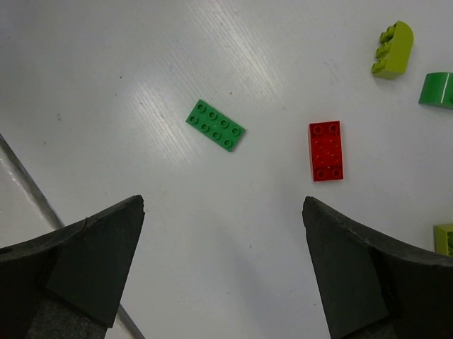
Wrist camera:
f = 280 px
If someone accidentally deleted half the image and the yellow-green brick at (391, 49) vanished, which half went, left or right? Right.
In a list sorted by decreasing x-coordinate, would an object exactly at the image centre come before or after the yellow-green brick at (391, 49)? After.
